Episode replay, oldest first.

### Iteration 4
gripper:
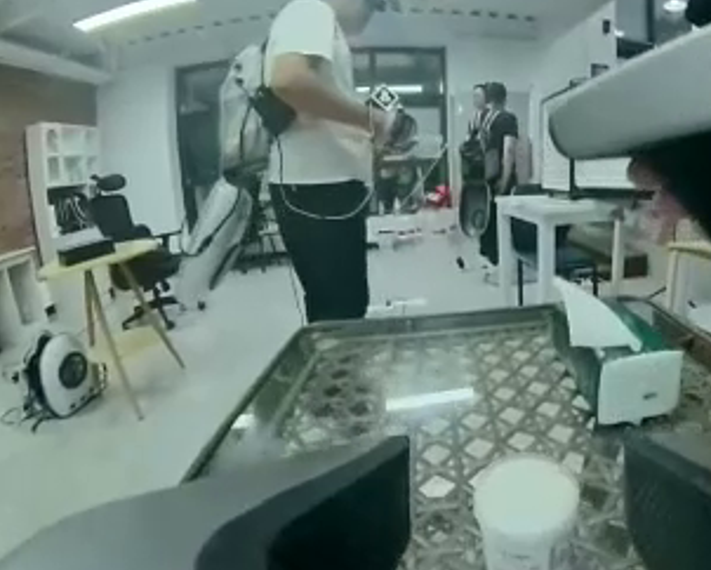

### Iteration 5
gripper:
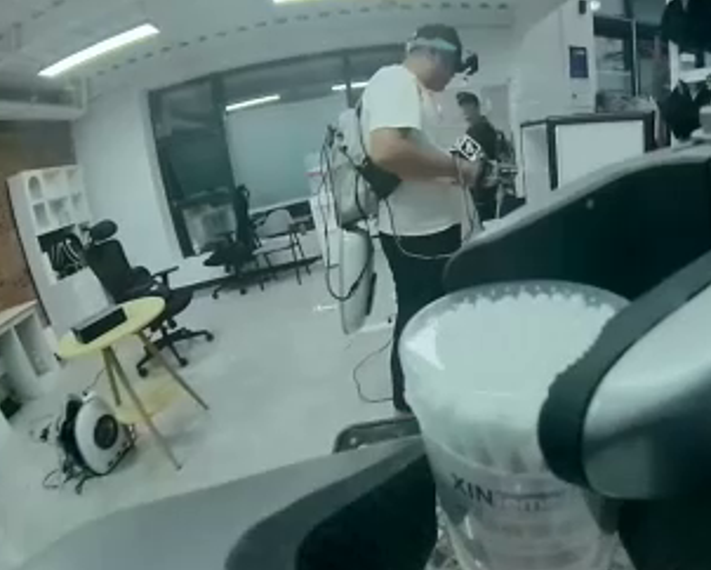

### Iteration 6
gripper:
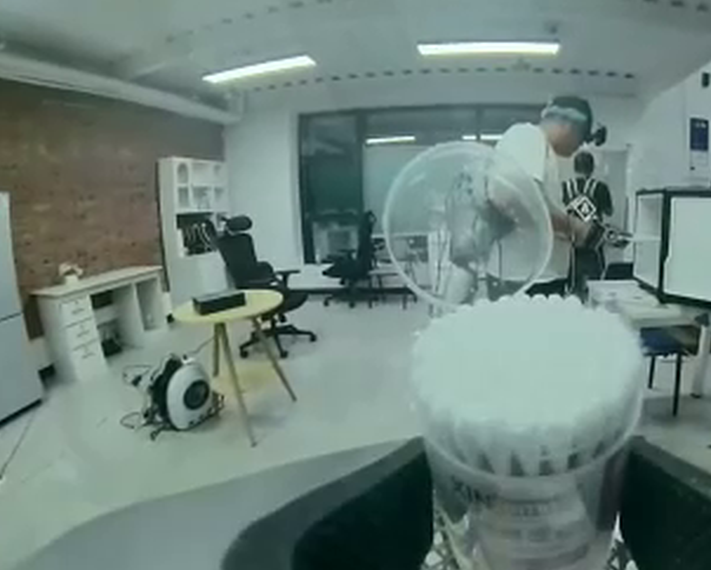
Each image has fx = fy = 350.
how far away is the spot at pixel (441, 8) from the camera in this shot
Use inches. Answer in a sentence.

It's about 92.0 inches away.

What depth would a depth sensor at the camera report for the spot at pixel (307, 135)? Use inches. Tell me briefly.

About 206.5 inches from the camera.

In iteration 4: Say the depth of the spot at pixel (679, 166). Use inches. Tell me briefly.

Somewhere near 3.6 inches.

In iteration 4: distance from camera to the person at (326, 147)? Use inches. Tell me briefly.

Looks like 41.7 inches.

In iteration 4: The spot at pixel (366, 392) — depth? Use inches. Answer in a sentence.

It's about 17.6 inches away.

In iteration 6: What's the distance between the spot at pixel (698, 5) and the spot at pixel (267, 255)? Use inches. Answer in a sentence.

I get 228.9 inches.

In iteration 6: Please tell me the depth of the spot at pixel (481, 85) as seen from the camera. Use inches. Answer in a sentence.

It's about 159.2 inches away.

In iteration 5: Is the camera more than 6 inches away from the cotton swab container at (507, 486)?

No.

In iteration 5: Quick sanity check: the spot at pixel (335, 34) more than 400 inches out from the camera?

No.

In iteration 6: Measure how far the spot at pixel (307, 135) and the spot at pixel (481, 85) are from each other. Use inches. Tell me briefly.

Straight line: 101.2 inches.

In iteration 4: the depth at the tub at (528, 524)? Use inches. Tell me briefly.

Looks like 5.7 inches.

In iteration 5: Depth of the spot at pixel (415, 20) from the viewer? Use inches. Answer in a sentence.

Its depth is about 151.1 inches.

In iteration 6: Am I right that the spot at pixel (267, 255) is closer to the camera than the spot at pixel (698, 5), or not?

No.

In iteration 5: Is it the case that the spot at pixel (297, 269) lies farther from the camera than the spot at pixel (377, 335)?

Yes.

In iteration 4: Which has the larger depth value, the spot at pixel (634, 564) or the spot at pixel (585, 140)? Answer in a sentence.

The spot at pixel (634, 564) is further away.

